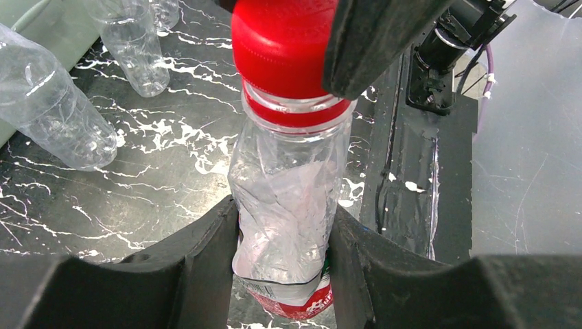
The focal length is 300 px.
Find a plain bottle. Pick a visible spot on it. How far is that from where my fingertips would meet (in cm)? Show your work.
Where the fingertips would meet: pixel (280, 202), depth ~ 14.9 cm
Plain bottle: pixel (47, 109), depth ~ 23.9 cm
Forward = object depth - fingertip depth = 23.9 - 14.9 = 9.0 cm
Right of the fingertips ~ -19.2 cm
Down from the fingertips ~ -6.5 cm
Straight-line distance = sqrt(forward**2 + right**2 + down**2) = sqrt(9.0**2 + (-19.2)**2 + (-6.5)**2) = 22.2 cm
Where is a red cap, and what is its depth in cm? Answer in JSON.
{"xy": [281, 27], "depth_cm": 6.1}
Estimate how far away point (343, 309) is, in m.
0.097
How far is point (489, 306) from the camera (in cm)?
3.3
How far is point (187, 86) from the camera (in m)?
0.411
